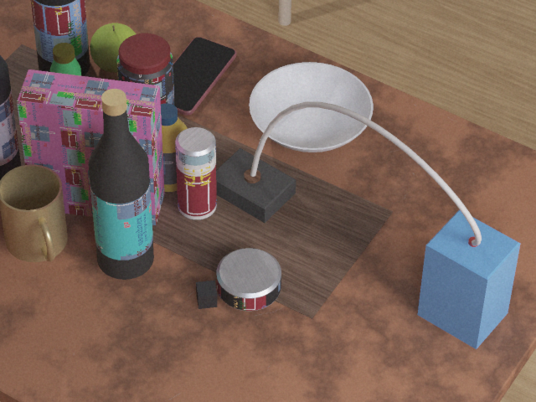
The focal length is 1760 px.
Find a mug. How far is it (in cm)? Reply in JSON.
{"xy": [39, 224], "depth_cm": 228.5}
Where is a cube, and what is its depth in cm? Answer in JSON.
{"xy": [206, 294], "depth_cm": 228.8}
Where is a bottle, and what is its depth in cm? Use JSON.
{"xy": [121, 195], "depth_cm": 221.2}
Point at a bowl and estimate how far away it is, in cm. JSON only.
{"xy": [311, 121], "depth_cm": 253.0}
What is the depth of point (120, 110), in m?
2.135
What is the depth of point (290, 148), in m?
2.458
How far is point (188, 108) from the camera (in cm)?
253.8
